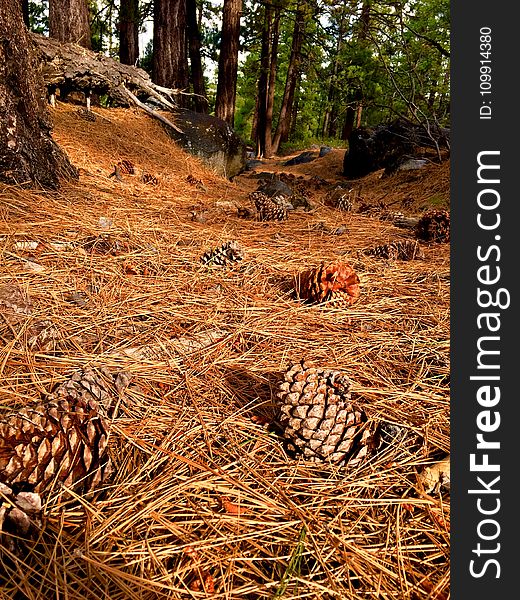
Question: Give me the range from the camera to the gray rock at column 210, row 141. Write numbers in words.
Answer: four hundred twenty-four centimetres

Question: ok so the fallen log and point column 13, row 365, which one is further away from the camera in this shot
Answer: the fallen log

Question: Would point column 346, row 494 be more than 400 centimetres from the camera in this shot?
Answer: nope

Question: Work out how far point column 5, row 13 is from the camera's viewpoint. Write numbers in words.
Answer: two hundred forty-four centimetres

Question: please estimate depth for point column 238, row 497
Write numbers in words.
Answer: one hundred sixty-five centimetres

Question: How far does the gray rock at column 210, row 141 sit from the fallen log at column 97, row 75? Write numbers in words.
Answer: eighty-seven centimetres

